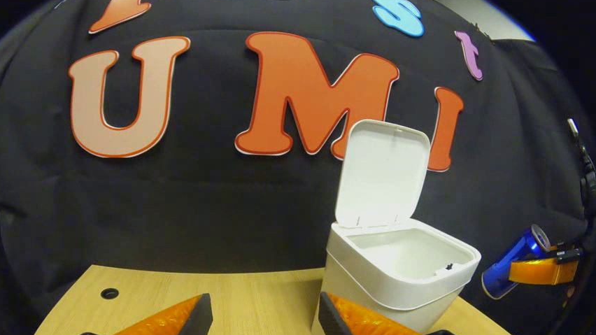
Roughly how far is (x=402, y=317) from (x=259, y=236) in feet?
1.420

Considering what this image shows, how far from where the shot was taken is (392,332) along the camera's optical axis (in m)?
0.078

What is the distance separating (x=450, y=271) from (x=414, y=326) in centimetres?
10.6

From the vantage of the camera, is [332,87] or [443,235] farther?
[332,87]

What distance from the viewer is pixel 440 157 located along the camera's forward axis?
640 mm

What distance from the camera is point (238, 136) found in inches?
18.19

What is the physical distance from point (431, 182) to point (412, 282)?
56.3cm

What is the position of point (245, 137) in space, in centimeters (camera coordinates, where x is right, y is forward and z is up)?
(-10.9, 46.7, 7.5)

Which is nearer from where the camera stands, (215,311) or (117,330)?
(117,330)

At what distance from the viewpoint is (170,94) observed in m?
0.401

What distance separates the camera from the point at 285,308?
18.51 inches

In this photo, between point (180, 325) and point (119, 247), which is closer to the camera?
point (180, 325)

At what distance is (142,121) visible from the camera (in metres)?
0.395

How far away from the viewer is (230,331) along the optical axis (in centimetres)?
35.6

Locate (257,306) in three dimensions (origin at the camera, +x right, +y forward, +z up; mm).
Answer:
(-95, 463, -402)

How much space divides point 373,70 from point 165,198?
0.627 m

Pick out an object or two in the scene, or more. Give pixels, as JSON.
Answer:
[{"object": "blue can", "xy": [512, 254]}, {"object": "bin", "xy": [399, 275]}]

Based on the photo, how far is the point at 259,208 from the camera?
531 mm
